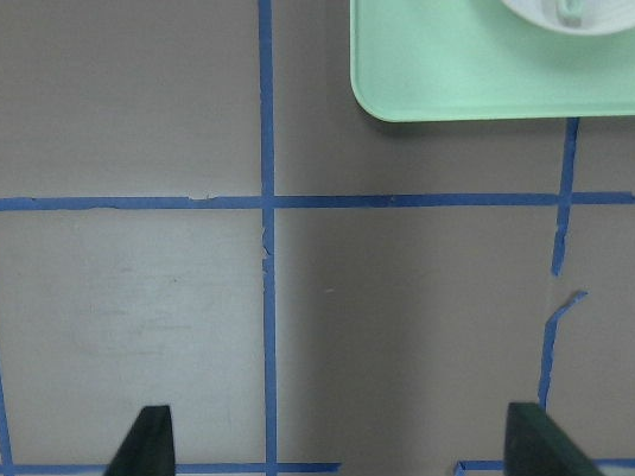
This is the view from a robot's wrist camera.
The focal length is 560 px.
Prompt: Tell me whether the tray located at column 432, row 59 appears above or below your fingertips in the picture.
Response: above

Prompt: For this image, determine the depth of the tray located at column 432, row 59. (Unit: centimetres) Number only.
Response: 42.1

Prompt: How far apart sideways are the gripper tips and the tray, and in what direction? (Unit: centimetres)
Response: 8.4 to the right

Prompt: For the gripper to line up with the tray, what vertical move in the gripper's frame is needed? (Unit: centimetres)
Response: 15.0 up

